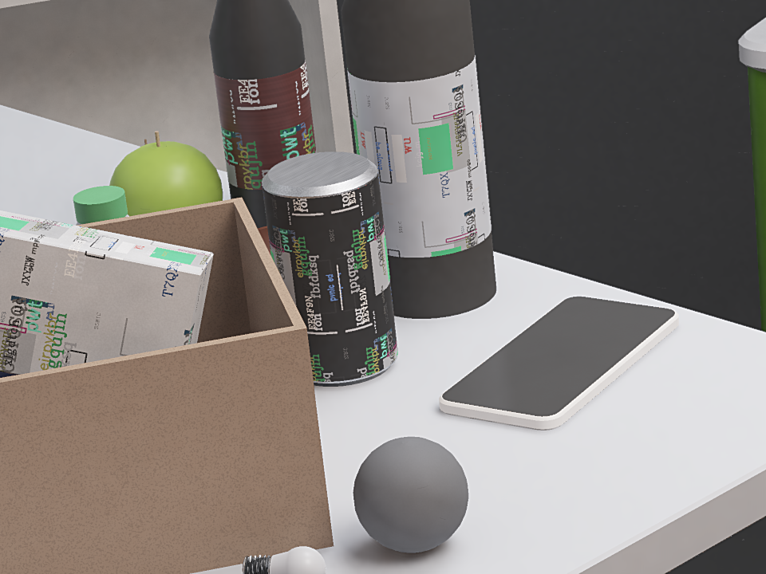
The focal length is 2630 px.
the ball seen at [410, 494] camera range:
1.27 m
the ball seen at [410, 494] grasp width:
0.06 m
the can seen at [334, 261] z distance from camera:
1.47 m
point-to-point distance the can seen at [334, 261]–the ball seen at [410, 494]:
0.23 m
